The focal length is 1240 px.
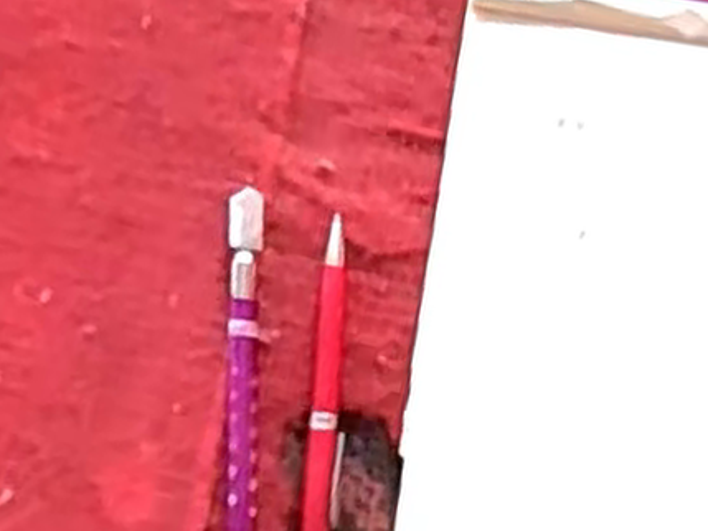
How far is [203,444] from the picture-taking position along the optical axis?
52.0 centimetres

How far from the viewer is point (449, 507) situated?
507 millimetres

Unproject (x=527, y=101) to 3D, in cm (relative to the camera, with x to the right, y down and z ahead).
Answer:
(7.6, -7.1, 54.1)

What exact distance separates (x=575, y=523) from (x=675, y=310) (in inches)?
3.98

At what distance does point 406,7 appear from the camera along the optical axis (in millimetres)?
560

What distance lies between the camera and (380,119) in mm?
549

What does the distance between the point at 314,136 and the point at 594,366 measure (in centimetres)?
15.5

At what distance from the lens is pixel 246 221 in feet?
1.739

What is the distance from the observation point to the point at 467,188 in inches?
21.08

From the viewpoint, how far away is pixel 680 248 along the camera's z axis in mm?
523

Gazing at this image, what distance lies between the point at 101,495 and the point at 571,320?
0.206 metres

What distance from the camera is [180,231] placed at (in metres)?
0.544

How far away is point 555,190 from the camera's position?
0.532 m

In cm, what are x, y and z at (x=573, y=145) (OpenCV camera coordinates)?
(9.6, -5.2, 53.4)

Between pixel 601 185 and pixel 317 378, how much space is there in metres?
0.146

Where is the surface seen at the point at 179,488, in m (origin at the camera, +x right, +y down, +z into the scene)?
(-0.069, 0.092, 0.520)
